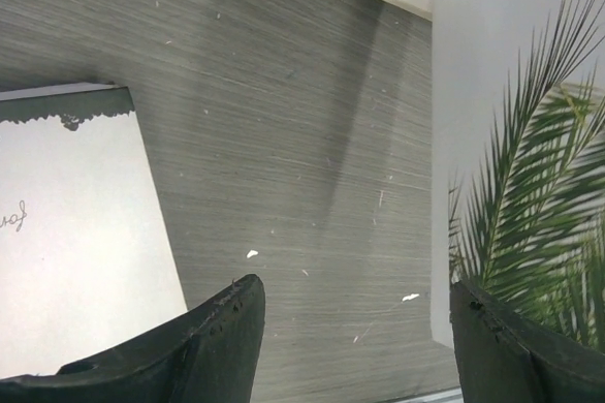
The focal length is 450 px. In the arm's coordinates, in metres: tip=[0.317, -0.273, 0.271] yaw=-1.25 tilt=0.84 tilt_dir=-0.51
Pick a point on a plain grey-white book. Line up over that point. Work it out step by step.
Plain grey-white book: at (52, 272)
Where the gripper would land: (145, 170)
Error right in the picture ≈ -0.074 m
Error up in the picture ≈ -0.050 m
Picture right, in the arm's axes = (cos(yaw), sin(yaw)) = (cos(-1.25), sin(-1.25)) = (0.315, -0.949)
Picture up, in the arm's axes = (-sin(yaw), cos(yaw)) = (0.949, 0.315)
Move = error right × picture right + error up × picture up = -0.074 × (0.315, -0.949) + (-0.050) × (0.949, 0.315) = (-0.071, 0.054) m
New position = tip + move = (0.317, -0.273) + (-0.071, 0.054) = (0.246, -0.219) m
Length of the move = √((-0.071)² + 0.054²) = 0.089 m
Lined up before the move (within 0.02 m)? 0.089 ≥ 0.02, so no
